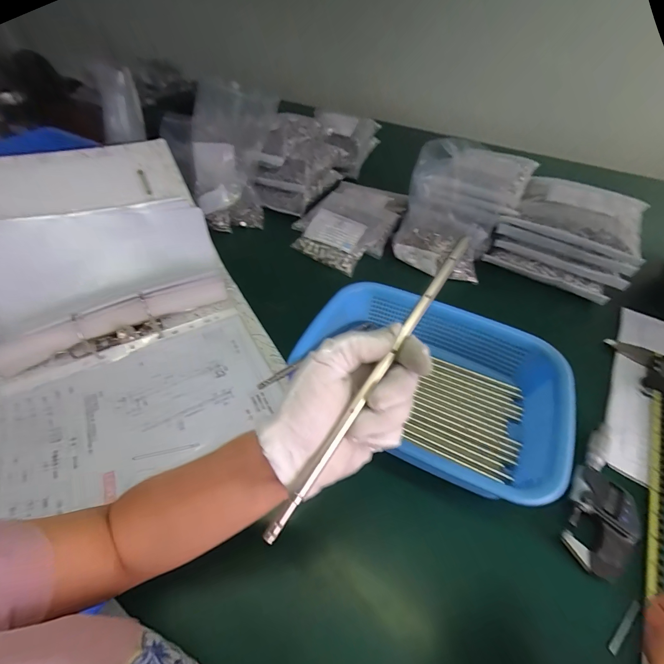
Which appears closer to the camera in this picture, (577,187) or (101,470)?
(101,470)

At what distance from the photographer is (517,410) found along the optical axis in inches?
15.68

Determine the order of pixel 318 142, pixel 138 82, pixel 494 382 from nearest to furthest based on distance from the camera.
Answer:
1. pixel 494 382
2. pixel 318 142
3. pixel 138 82

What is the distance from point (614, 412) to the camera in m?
0.40

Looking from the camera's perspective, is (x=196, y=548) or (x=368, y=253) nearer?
(x=196, y=548)

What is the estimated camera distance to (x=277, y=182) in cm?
64.7

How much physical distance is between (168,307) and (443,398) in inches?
15.76

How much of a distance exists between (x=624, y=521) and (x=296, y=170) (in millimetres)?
687

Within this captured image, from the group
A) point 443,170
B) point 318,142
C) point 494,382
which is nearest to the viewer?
point 494,382

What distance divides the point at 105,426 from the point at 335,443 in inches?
12.79

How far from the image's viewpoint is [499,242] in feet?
1.79

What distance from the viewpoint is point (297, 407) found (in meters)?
0.18

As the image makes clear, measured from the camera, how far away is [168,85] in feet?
2.73

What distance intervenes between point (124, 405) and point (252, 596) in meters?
0.25

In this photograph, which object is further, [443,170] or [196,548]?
[443,170]

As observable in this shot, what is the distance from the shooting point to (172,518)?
22.7 cm

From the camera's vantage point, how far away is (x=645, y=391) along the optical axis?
418 mm

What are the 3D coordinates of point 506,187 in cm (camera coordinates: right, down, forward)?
(27.4, -22.7, 51.0)

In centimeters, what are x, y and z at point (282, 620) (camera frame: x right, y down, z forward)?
(-4.7, 27.3, 30.6)

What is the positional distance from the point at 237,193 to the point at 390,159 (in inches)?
17.49

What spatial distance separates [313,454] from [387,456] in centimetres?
19.5

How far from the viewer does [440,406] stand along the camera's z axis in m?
0.40

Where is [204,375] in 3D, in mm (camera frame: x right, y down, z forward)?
(-169, 57, 422)
